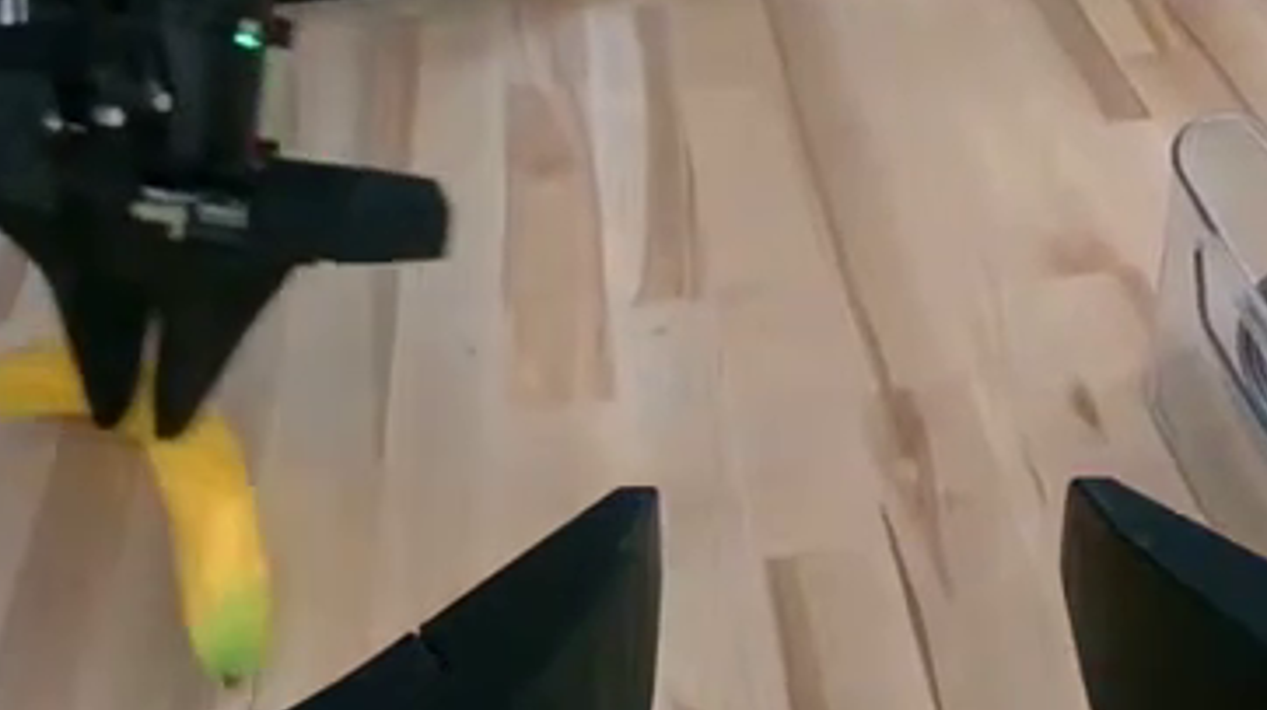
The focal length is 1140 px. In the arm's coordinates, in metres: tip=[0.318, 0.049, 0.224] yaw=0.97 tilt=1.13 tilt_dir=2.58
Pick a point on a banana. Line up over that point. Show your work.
Banana: pixel (26, 382)
Spot straight below the gripper: below the picture
Error right in the picture ≈ -0.315 m
Error up in the picture ≈ 0.226 m
Picture right, in the arm's axes = (cos(yaw), sin(yaw)) = (cos(0.97), sin(0.97)) = (0.565, 0.825)
Picture up, in the arm's axes = (-sin(yaw), cos(yaw)) = (-0.825, 0.565)
Move = error right * picture right + error up * picture up = -0.315 * (0.565, 0.825) + 0.226 * (-0.825, 0.565) = (-0.364, -0.132) m
New position = tip + move = (0.318, 0.049) + (-0.364, -0.132) = (-0.046, -0.083) m
Distance to move = sqrt((-0.364)^2 + (-0.132)^2) = 0.387 m
Lined up before the move (within 0.02 m)? 0.387 >= 0.02, so no
